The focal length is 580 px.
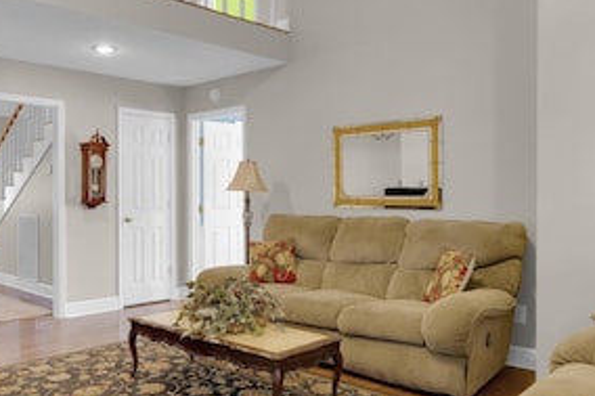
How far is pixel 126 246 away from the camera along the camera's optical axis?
20.1ft

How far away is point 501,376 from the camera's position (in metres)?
4.03

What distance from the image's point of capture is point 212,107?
6.37 metres

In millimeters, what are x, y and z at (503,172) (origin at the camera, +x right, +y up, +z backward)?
(1478, 180, -4326)

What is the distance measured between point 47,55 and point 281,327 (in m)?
3.37

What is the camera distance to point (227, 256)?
6975 mm

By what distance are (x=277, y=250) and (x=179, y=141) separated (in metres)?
2.37

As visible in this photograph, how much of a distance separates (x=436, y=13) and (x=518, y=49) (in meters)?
0.74

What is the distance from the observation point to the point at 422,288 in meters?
4.22

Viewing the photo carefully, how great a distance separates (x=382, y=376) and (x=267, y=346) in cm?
99

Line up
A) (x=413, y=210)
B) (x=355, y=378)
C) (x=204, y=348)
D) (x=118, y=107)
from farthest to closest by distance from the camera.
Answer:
1. (x=118, y=107)
2. (x=413, y=210)
3. (x=355, y=378)
4. (x=204, y=348)

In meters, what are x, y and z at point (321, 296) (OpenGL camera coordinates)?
(0.16, -0.71, -4.14)

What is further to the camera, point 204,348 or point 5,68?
point 5,68

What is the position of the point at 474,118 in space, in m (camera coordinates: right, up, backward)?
(1.31, 0.60, -4.45)

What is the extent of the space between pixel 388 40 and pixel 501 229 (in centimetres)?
185

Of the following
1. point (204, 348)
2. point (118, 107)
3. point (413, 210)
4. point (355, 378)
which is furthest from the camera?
point (118, 107)

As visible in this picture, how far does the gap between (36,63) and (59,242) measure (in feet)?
5.70

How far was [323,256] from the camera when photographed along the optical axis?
4972 millimetres

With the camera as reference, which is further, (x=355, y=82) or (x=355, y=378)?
(x=355, y=82)

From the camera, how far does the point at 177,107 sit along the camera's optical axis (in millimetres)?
6684

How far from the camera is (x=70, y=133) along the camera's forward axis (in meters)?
5.65

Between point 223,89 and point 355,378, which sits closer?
point 355,378

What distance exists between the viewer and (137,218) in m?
6.26
